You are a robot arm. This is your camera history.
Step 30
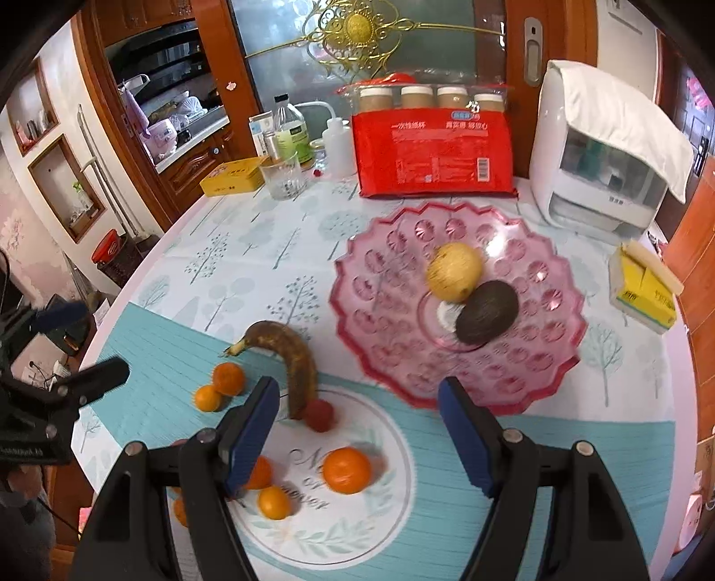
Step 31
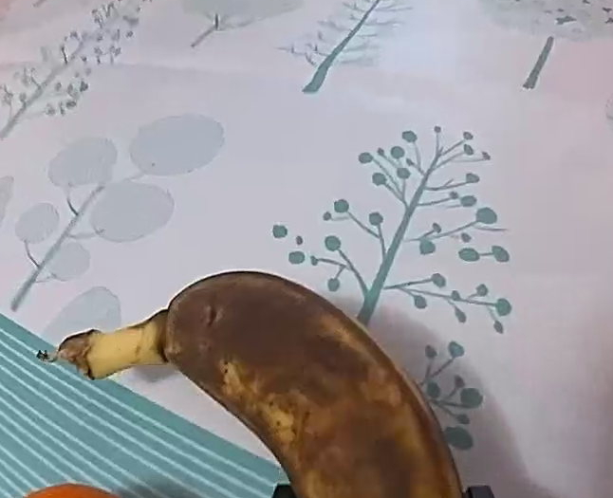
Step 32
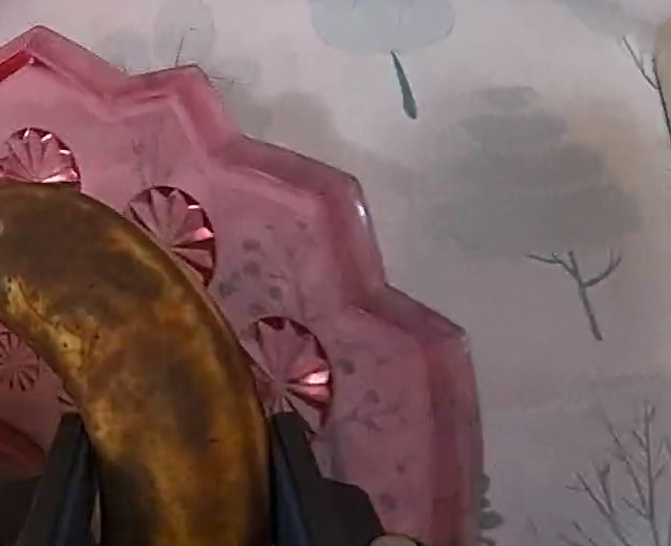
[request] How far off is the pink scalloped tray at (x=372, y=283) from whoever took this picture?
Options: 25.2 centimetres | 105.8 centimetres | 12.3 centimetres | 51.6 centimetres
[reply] 12.3 centimetres
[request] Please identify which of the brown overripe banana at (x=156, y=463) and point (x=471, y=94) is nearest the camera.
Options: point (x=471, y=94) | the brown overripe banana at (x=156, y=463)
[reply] the brown overripe banana at (x=156, y=463)
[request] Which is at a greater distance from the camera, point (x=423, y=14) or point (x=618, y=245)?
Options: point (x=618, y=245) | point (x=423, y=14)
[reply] point (x=423, y=14)
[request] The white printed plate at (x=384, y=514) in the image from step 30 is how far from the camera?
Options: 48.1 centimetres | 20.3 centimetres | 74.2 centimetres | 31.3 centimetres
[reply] 20.3 centimetres
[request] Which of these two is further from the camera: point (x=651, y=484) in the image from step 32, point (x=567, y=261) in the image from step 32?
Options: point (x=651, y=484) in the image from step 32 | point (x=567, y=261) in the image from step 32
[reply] point (x=567, y=261) in the image from step 32
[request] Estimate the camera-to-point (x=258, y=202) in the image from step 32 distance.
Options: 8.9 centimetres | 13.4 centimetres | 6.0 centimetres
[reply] 13.4 centimetres
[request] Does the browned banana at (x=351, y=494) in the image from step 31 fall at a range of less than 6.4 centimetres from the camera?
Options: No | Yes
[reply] No
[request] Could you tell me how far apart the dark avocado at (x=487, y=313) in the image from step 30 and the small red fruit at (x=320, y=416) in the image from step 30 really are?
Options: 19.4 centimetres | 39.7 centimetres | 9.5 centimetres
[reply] 19.4 centimetres
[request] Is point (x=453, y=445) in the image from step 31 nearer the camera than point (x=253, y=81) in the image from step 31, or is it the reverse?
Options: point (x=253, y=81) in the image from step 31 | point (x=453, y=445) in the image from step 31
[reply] point (x=453, y=445) in the image from step 31
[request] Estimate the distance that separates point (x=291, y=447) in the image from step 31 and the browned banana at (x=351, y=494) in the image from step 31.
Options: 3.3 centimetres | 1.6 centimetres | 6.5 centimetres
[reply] 1.6 centimetres
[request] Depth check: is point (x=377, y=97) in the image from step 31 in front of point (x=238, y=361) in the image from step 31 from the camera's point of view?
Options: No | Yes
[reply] No
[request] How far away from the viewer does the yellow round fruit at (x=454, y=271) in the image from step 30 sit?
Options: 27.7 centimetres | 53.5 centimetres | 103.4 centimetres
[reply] 27.7 centimetres
